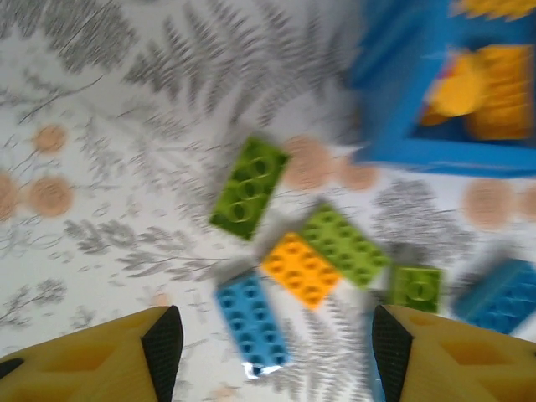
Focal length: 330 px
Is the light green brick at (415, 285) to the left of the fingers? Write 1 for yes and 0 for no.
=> 0
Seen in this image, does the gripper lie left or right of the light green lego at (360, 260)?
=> left
